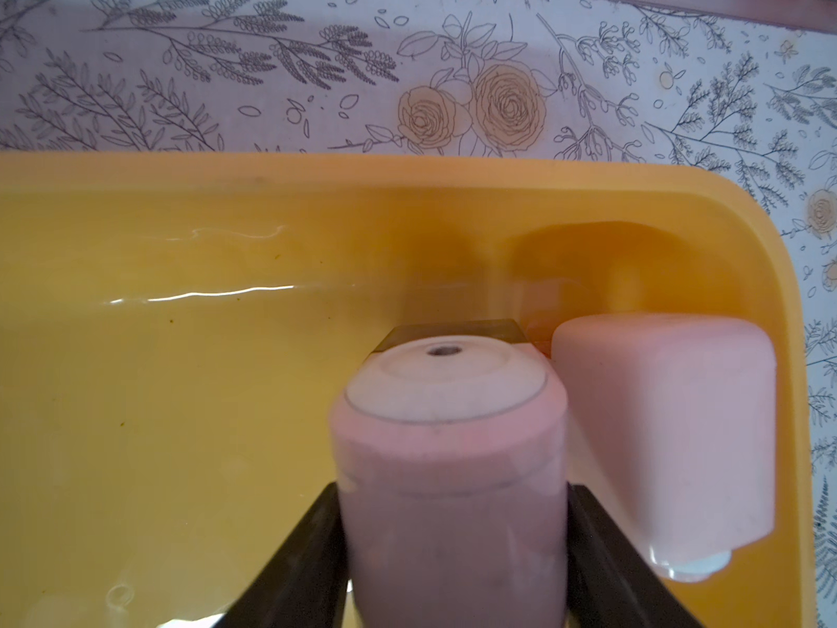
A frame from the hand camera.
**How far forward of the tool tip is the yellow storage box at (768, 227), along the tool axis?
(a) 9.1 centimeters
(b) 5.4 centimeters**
b

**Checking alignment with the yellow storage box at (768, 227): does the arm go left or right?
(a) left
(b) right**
b

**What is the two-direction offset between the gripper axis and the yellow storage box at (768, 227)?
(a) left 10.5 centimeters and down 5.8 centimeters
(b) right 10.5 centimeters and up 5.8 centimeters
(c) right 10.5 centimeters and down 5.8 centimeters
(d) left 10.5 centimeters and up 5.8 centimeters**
b

